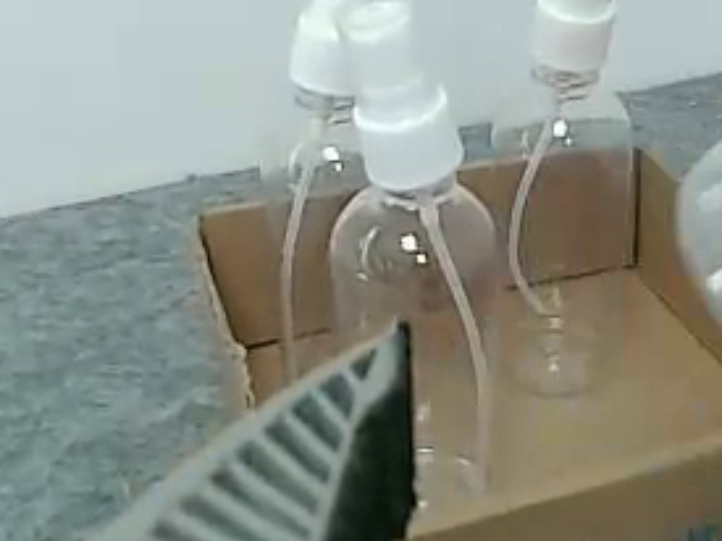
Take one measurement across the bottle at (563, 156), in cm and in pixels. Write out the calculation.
Actual size: about 4.3 cm
Edge pixels: (508, 160), (631, 152)
Apparent size = sqrt((631 - 508)^2 + (160 - 152)^2) = 123 px
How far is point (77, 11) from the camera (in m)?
0.457
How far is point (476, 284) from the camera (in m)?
0.299
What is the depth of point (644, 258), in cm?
43.3
